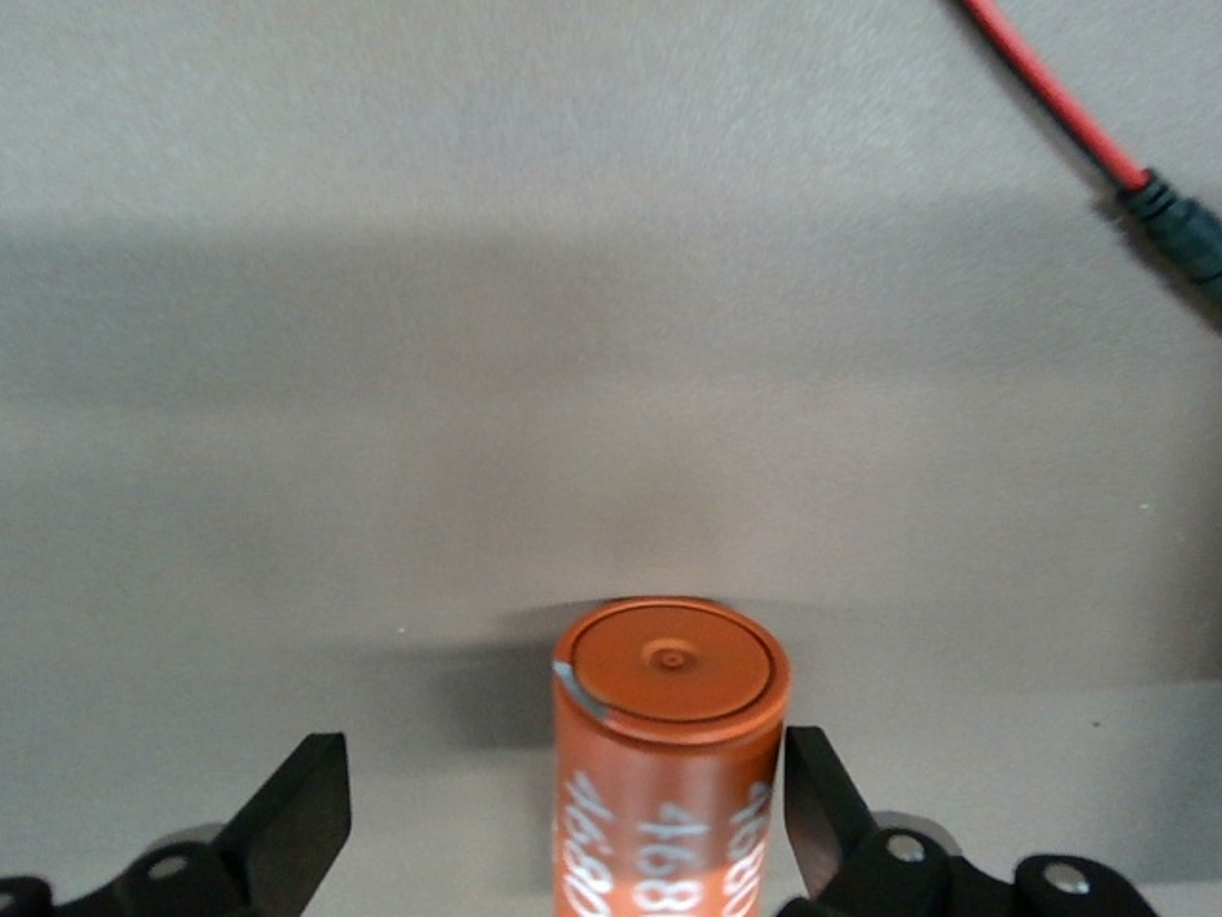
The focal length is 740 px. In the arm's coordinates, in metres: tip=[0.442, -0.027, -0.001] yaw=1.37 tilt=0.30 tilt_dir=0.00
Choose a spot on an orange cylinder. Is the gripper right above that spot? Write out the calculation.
Orange cylinder: at (667, 774)
Going straight down, the gripper lands at: (570, 746)
Error right in the image ~ 0.018 m
Error up in the image ~ 0.020 m (measured parallel to the ground, though from here the point appears below the landing spot)
Image right, in the arm's axes = (cos(yaw), sin(yaw)) = (cos(1.37), sin(1.37)) = (0.199, 0.980)
Image up, in the arm's axes = (-sin(yaw), cos(yaw)) = (-0.980, 0.199)
Move = error right * image right + error up * image up = 0.018 * (0.199, 0.980) + 0.020 * (-0.980, 0.199) = (-0.016, 0.022) m
Goal = tip + move = (0.442, -0.027) + (-0.016, 0.022) = (0.426, -0.005) m
Length of the move = sqrt((-0.016)**2 + 0.022**2) = 0.027 m
Lined up (within 0.02 m)? 0.027 >= 0.02, so no
